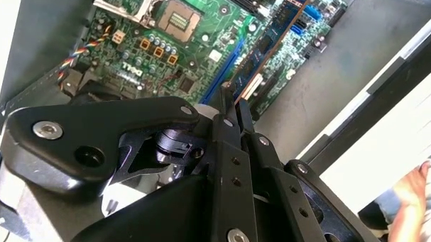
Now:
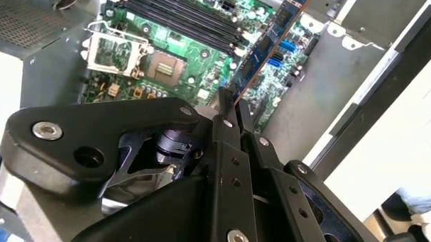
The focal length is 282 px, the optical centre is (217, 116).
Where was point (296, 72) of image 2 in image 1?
[317, 43]
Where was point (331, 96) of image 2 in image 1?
[361, 63]
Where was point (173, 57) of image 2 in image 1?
[190, 9]
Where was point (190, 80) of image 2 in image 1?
[204, 37]
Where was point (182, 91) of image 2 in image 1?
[193, 49]
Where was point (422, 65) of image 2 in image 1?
out of view
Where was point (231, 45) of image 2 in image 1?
[254, 2]
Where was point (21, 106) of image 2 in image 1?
[19, 13]
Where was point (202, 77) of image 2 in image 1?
[217, 36]
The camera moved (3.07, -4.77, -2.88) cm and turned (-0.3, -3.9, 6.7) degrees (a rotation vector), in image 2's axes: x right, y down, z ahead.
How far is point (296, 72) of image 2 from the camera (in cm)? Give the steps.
Same point in image 1: (317, 43)
Lens distortion: small
Without the rotation = (317, 43) rotated by (0.3, 3.9, -6.7) degrees = (330, 27)
Shift in y = 27 - 72 = -45 px
Pixels from centre = 27 - 116 = -89 px
Depth = (focal length * move down - pixels from centre * move ahead) / shift = (282 * (-4.77) - (-89) * (-2.88)) / (-45) = (-1345.14 - 256.32) / (-45) = -1601.46 / (-45) = 35.6 cm
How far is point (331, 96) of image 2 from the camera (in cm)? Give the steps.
Same point in image 1: (361, 63)
Lens distortion: small
Without the rotation = (361, 63) rotated by (0.3, 3.9, -6.7) degrees = (379, 41)
Shift in y = 41 - 96 = -55 px
Pixels from centre = 41 - 116 = -75 px
Depth = (focal length * move down - pixels from centre * move ahead) / shift = (282 * (-4.77) - (-75) * (-2.88)) / (-55) = (-1345.14 - 216) / (-55) = -1561.14 / (-55) = 28.4 cm
